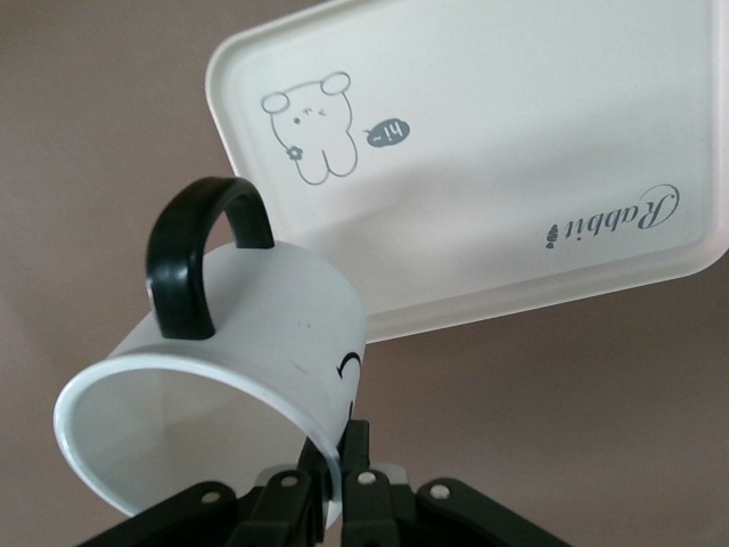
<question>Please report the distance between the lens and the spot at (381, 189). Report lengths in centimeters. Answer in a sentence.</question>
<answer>Relative to the camera, the spot at (381, 189) sits at a depth of 29.6 cm.</answer>
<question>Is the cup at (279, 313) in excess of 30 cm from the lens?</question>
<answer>No.</answer>
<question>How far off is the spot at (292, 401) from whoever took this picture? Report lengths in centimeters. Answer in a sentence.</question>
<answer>The spot at (292, 401) sits 11.8 cm from the camera.</answer>
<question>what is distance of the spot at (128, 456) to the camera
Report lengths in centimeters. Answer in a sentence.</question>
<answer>The camera sees the spot at (128, 456) at a depth of 15.2 cm.</answer>
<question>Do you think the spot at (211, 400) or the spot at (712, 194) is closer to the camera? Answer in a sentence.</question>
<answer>Of the spot at (211, 400) and the spot at (712, 194), the lower depth value goes to the spot at (211, 400).</answer>
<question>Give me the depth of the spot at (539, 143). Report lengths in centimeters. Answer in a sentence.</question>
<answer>In camera coordinates, the spot at (539, 143) has a depth of 27.6 cm.</answer>
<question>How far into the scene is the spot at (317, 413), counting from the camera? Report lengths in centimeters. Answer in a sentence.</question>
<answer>Relative to the camera, the spot at (317, 413) sits at a depth of 12.5 cm.</answer>
